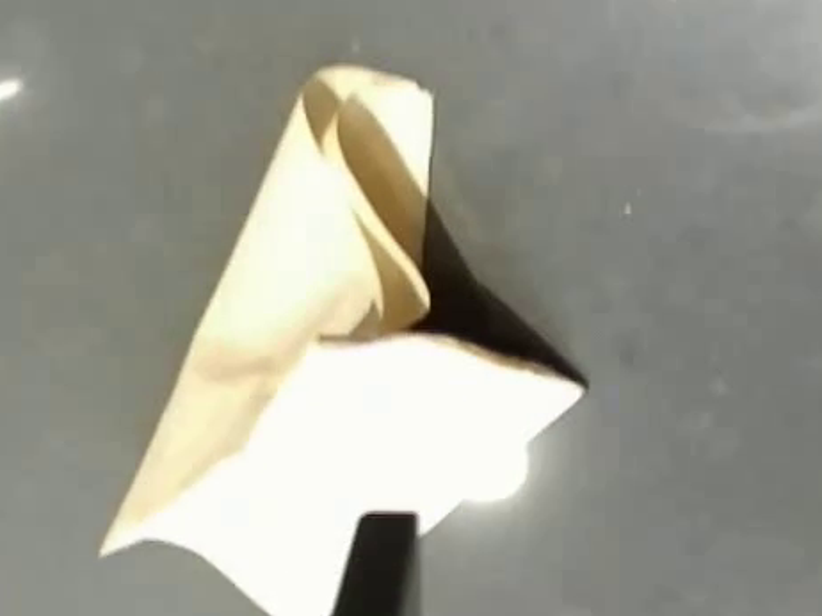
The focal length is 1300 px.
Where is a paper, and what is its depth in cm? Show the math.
Position in the image: (340, 415)
Edge pixels: (214, 299), (530, 437)
Apparent size = √((530 - 214)² + (437 - 299)²) = 345 px
Real size ≈ 10.1 cm
Distance from the camera = focal length · real size / apparent size = 1300 · 10.1 / 345 = 38.1 cm
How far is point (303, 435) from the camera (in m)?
0.36
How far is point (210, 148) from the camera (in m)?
0.38
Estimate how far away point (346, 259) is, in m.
0.35
